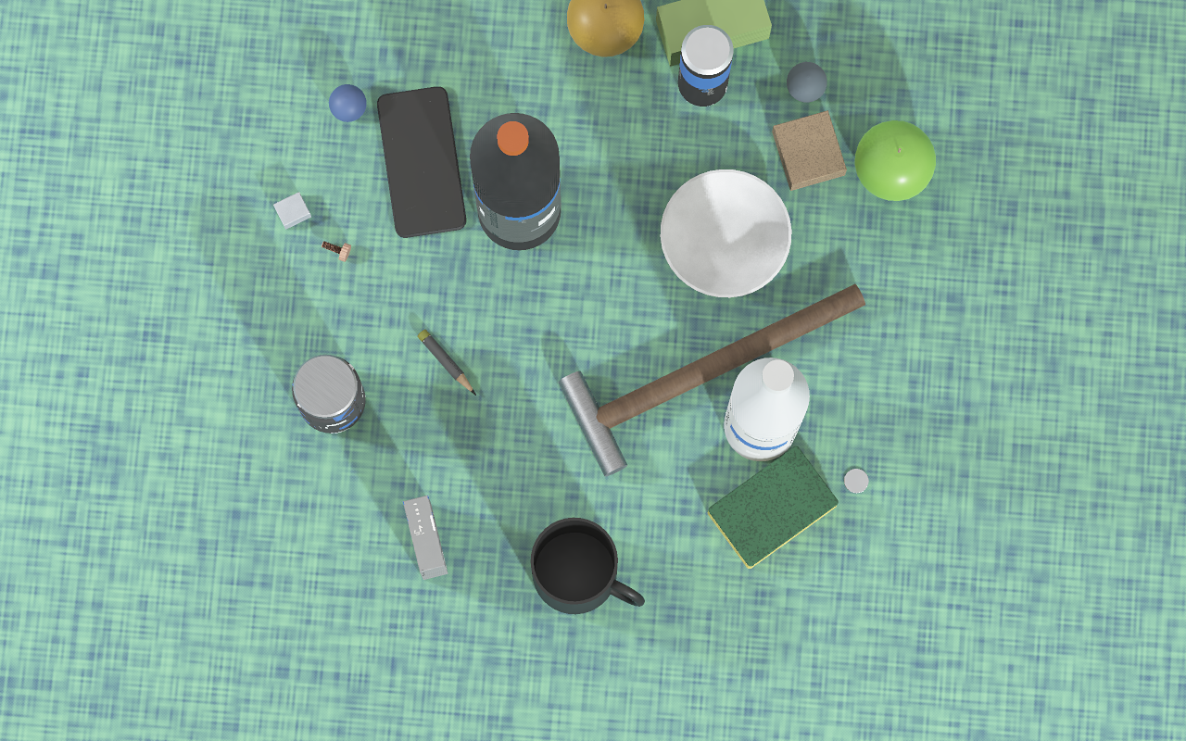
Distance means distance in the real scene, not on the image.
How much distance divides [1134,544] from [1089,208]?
0.358 m

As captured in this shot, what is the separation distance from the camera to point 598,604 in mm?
3200

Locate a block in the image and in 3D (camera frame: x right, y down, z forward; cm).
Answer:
[292, 210], at (-31.5, -16.7, 328.3)

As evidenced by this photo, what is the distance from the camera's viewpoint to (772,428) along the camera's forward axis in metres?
3.065

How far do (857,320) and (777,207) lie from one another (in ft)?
0.476

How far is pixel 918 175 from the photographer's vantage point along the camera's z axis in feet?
10.638

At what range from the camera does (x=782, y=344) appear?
3262 millimetres

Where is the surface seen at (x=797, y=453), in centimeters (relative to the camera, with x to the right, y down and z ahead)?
(21.1, 8.6, 323.1)

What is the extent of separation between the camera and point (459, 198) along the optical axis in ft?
10.815

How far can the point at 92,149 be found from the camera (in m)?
3.313

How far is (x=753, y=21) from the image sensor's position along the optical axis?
3287mm

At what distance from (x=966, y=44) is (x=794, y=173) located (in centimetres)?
23.9

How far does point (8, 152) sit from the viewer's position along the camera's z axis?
3312mm

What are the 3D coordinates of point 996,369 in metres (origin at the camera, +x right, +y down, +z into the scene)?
(0.422, -0.001, 3.274)

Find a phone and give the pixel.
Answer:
(422, 162)

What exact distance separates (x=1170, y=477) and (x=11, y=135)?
1.269 meters
